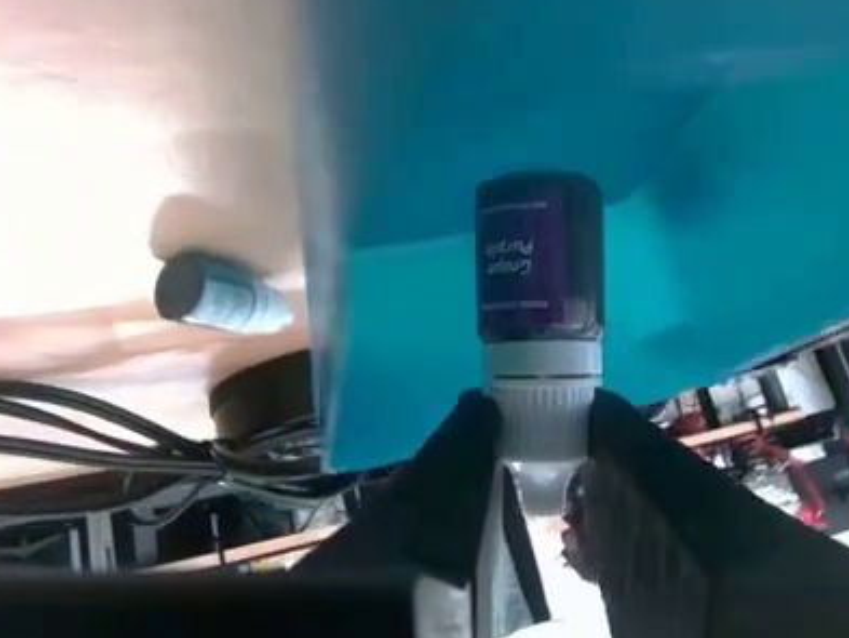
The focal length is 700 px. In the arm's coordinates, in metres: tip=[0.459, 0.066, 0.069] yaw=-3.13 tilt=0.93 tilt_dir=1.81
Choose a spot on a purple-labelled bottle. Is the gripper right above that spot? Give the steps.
Purple-labelled bottle: pixel (536, 204)
Going straight down, the gripper lands at: (399, 37)
Error right in the picture ≈ 0.008 m
Error up in the picture ≈ 0.020 m, ignoring height (the point only appears below the landing spot because of the viewpoint)
Picture right, in the arm's axes = (cos(yaw), sin(yaw)) = (cos(-3.13), sin(-3.13)) = (-1.000, -0.012)
Picture up, in the arm's axes = (-sin(yaw), cos(yaw)) = (0.012, -1.000)
Move = error right × picture right + error up × picture up = 0.008 × (-1.000, -0.012) + 0.020 × (0.012, -1.000) = (-0.008, -0.020) m
New position = tip + move = (0.459, 0.066) + (-0.008, -0.020) = (0.451, 0.046) m
Length of the move = √((-0.008)² + (-0.020)²) = 0.022 m
Lined up (within 0.02 m)? 0.022 ≥ 0.02, so no
